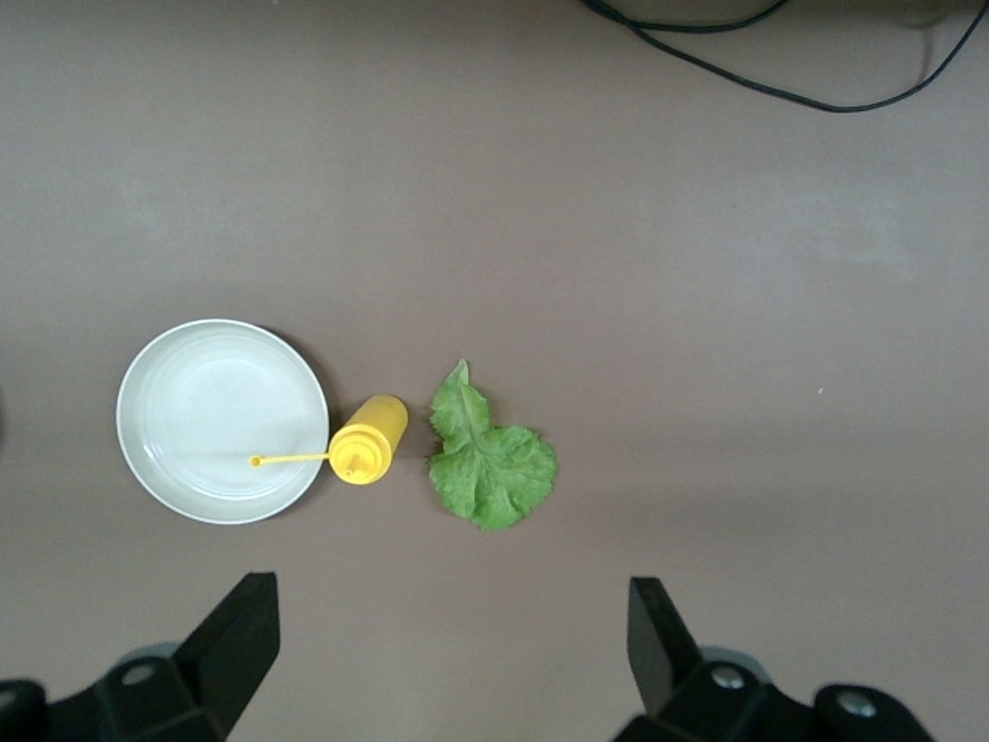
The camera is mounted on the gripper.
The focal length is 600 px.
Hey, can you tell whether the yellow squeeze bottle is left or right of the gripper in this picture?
left
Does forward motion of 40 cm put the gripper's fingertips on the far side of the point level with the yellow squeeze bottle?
yes
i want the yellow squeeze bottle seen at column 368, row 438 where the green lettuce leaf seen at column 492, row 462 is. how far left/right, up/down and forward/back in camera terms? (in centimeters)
9.1 right, 3.9 down, 14.1 forward
